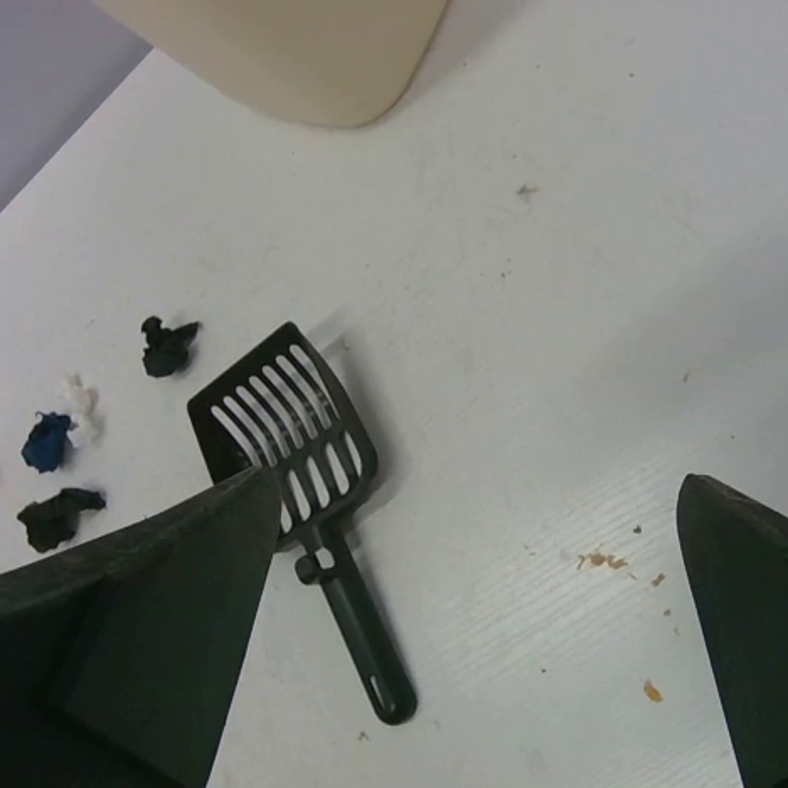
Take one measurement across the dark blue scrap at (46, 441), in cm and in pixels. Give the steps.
Physical size: about 4.6 cm
Opposite edges: (40, 470), (53, 412)
Size in the image = sqrt((53 - 40)^2 + (470 - 412)^2) = 59 px
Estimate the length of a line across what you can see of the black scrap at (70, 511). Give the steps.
Physical size: about 5.7 cm
Opposite edges: (28, 533), (102, 496)
Size in the image = sqrt((102 - 28)^2 + (533 - 496)^2) = 83 px
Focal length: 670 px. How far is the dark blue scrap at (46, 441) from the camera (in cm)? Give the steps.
Distance = focal length * physical size / size in the image = 670 * 4.6 / 59 = 52.2 cm
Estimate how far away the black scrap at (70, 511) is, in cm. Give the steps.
Distance = focal length * physical size / size in the image = 670 * 5.7 / 83 = 46.0 cm
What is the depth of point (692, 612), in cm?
29.5
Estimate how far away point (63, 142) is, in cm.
62.5
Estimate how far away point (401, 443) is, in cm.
38.0
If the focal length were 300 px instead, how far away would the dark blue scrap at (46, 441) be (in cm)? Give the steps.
Distance = focal length * physical size / size in the image = 300 * 4.6 / 59 = 23.4 cm
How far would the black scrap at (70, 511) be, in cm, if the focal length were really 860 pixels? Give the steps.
Distance = focal length * physical size / size in the image = 860 * 5.7 / 83 = 59.1 cm
